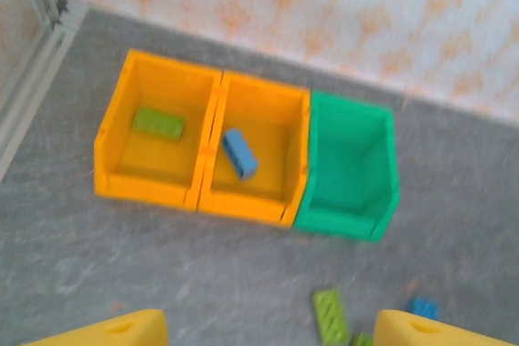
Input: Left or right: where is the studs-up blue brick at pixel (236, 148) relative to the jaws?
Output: left
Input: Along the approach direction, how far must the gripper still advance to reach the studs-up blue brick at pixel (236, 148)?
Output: approx. 15.1 in
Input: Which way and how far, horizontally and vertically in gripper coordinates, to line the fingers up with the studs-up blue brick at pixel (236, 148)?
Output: left by 1.8 in, down by 3.2 in
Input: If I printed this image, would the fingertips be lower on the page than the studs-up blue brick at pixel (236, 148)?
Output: yes
